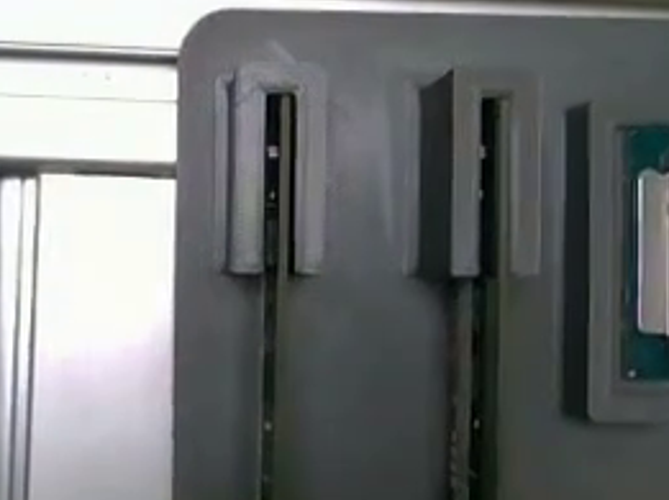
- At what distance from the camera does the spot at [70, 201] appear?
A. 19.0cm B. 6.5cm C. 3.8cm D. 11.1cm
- A.
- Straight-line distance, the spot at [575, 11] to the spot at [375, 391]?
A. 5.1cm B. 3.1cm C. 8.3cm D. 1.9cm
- C.
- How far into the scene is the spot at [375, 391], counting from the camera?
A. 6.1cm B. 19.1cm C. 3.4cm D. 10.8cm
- B.
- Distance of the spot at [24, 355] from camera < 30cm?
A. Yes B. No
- A.
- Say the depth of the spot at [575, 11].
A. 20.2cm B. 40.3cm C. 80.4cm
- A.
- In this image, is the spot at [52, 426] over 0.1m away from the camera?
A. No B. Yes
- B.
